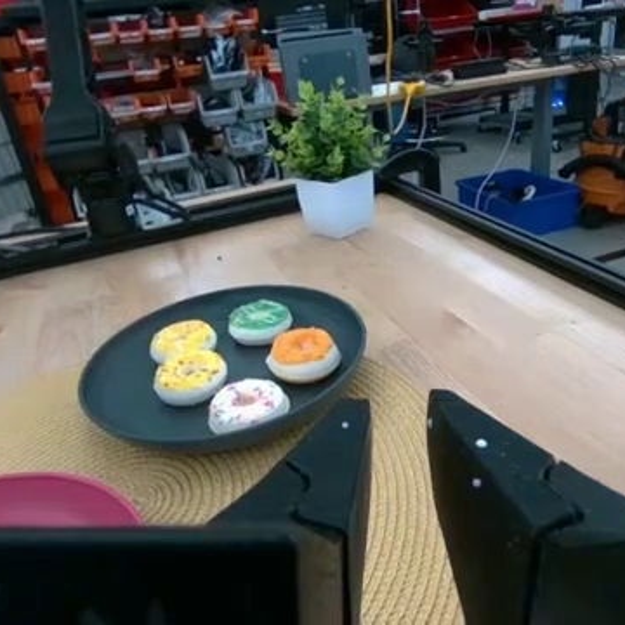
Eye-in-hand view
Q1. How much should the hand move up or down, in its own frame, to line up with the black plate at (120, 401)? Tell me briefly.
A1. Shift 128 millimeters down.

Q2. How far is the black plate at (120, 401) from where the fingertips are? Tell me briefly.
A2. Roughly 308 millimeters.

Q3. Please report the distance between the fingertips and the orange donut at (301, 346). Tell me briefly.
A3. It's 275 millimeters.

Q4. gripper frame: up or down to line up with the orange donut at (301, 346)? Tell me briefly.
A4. The gripper should go down.

